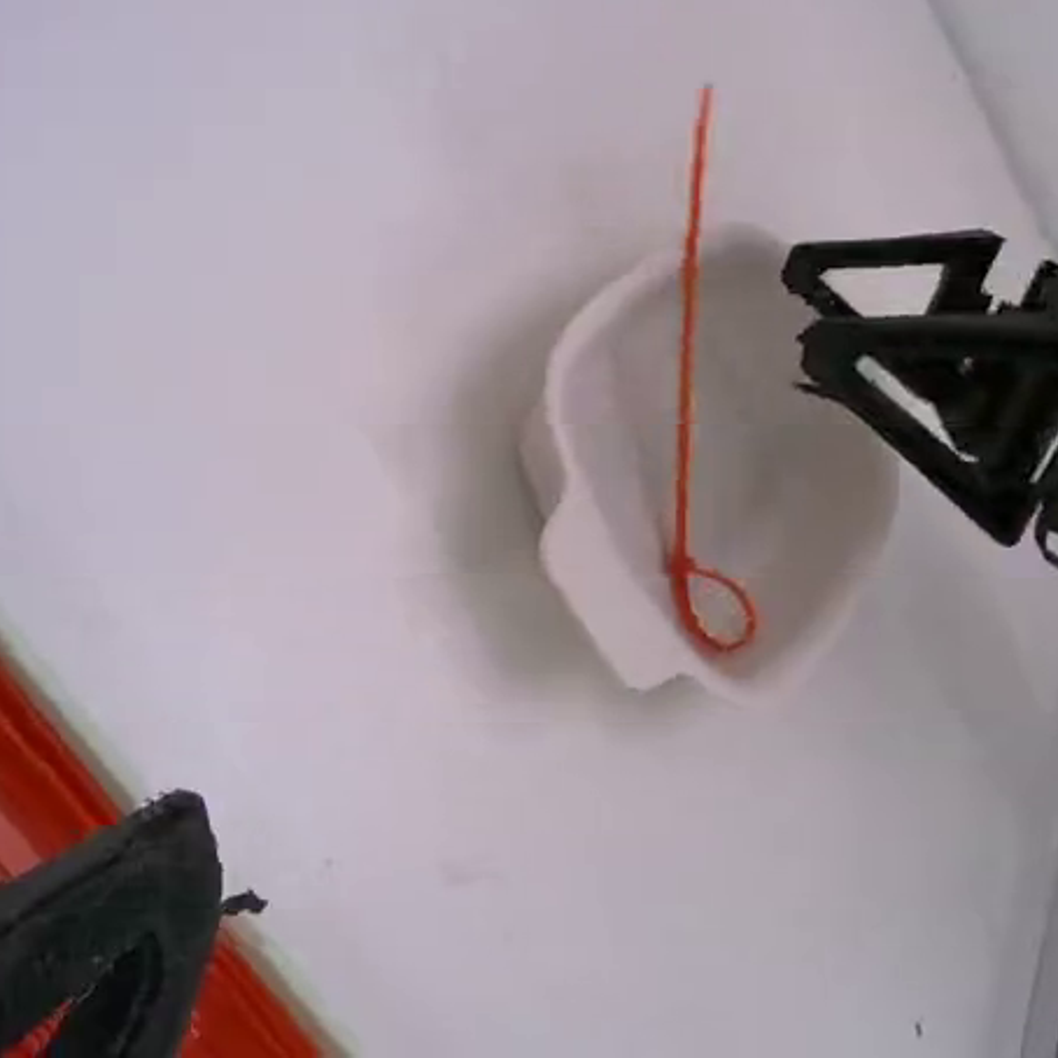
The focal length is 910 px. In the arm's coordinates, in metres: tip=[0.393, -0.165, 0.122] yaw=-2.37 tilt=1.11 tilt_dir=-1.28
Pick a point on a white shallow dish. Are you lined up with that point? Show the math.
White shallow dish: pixel (791, 481)
Going straight down, the gripper lands at: (182, 899)
Offset right in the image ≈ 0.219 m
Offset up in the image ≈ 0.179 m
Image right, in the arm's axes = (cos(yaw), sin(yaw)) = (cos(-2.37), sin(-2.37)) = (-0.717, -0.697)
Image up, in the arm's axes = (-sin(yaw), cos(yaw)) = (0.697, -0.717)
Move = offset right × image right + offset up × image up = 0.219 × (-0.717, -0.697) + 0.179 × (0.697, -0.717) = (-0.032, -0.281) m
Target = tip + move = (0.393, -0.165) + (-0.032, -0.281) = (0.361, -0.446) m
Distance to move = √((-0.032)² + (-0.281)²) = 0.283 m
Lined up (within 0.02 m)? 0.283 ≥ 0.02, so no
